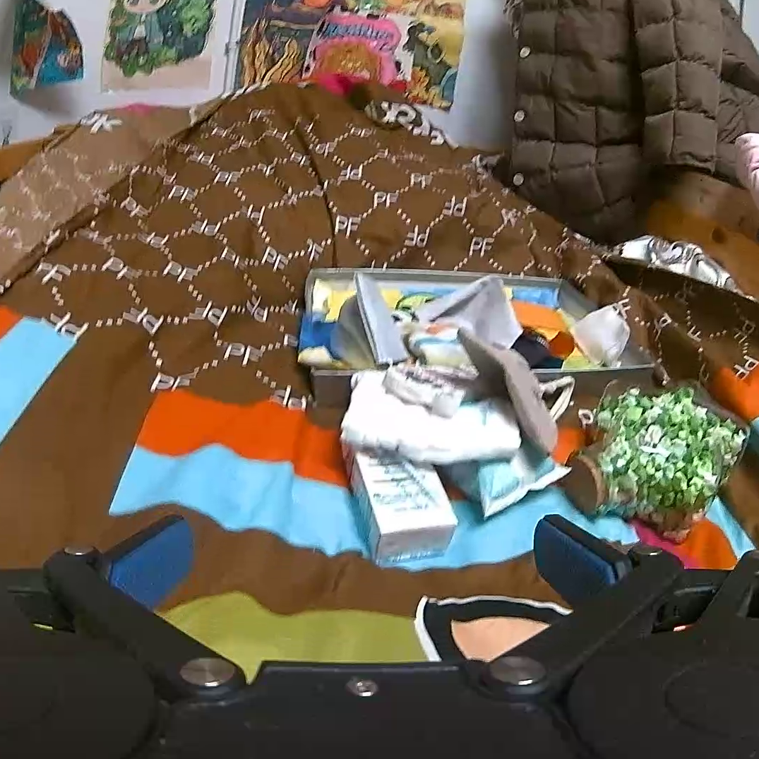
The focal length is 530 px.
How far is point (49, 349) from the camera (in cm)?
33.1
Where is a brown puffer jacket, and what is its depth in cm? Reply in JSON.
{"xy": [641, 72], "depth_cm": 73.0}
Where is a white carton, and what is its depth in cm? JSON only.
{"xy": [406, 512], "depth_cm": 33.5}
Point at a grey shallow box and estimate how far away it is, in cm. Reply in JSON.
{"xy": [331, 385], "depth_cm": 46.9}
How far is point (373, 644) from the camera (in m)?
0.247
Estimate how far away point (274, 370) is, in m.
0.469
